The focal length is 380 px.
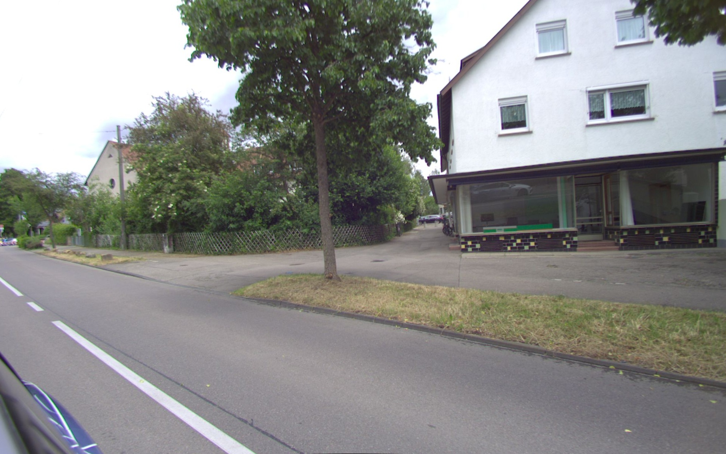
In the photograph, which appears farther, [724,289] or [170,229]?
[170,229]

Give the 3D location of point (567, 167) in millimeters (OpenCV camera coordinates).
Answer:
(7117, -1909, 12780)

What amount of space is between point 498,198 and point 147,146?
19790 mm

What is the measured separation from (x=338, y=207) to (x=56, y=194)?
25.1 meters

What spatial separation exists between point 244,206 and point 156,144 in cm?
809

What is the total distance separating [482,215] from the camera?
1777 cm

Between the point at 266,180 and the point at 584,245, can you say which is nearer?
the point at 584,245

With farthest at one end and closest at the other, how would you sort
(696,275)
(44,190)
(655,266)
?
(44,190)
(655,266)
(696,275)

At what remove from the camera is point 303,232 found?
19.8 m

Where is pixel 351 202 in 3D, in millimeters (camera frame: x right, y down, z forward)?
(-316, -1251, 20929)

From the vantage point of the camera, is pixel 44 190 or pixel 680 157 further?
pixel 44 190

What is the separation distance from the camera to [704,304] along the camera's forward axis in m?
5.80

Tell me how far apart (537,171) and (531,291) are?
23.4ft

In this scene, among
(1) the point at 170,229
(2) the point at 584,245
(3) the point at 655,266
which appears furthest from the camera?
(1) the point at 170,229

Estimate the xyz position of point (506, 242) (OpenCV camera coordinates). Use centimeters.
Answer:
(558, 61, 1409)

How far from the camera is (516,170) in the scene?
1301cm

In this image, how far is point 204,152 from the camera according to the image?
2351cm

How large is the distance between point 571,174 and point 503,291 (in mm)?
7486

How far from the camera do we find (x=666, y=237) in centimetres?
1246

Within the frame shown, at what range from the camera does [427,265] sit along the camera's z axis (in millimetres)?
11379

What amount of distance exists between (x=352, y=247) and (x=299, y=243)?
302 cm

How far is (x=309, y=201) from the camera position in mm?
21860

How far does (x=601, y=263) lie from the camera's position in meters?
9.99
